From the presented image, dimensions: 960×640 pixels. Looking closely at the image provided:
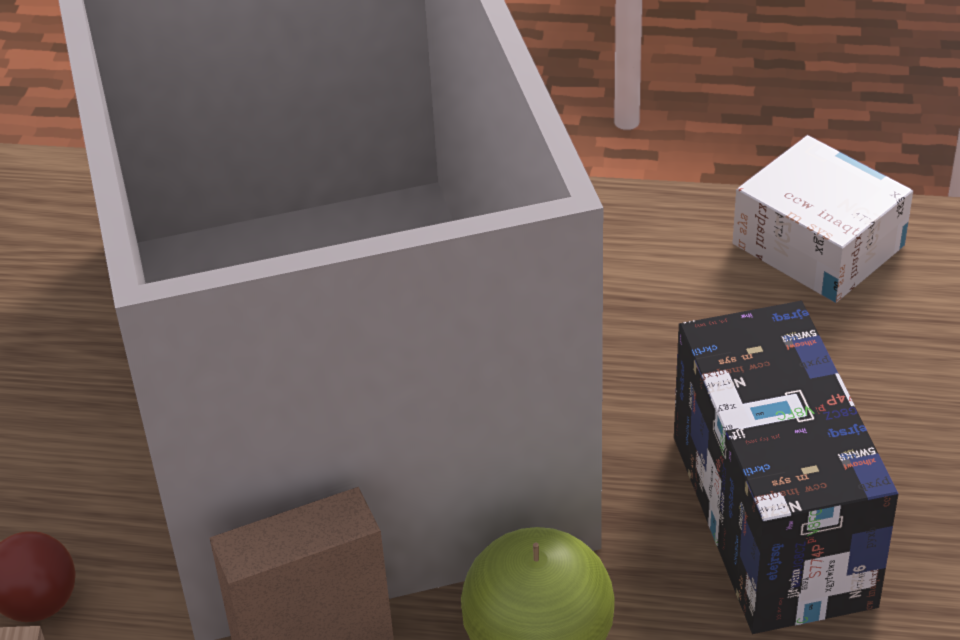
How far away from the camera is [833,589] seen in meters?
0.89

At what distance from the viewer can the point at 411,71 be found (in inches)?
42.35

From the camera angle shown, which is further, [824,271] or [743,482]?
[824,271]

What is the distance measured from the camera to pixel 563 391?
2.797 feet

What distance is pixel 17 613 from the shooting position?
89.7 centimetres

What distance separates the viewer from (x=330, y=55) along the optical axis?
1.05 meters

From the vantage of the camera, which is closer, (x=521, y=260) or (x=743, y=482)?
(x=521, y=260)

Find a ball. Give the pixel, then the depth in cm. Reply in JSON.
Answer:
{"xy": [34, 576], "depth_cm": 89.1}

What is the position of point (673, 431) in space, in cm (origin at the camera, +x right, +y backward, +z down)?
(10.0, -99.0, 5.7)

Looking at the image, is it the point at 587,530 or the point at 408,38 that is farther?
the point at 408,38

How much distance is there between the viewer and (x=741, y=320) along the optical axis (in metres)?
0.93

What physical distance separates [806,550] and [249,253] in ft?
1.29

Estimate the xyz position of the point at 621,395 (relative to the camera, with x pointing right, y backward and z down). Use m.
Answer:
(0.074, -1.010, 0.040)

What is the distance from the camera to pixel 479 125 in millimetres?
962

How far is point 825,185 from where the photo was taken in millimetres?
1060

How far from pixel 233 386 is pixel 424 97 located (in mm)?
338

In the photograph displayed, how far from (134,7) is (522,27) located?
1.34 m

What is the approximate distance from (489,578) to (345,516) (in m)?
0.07
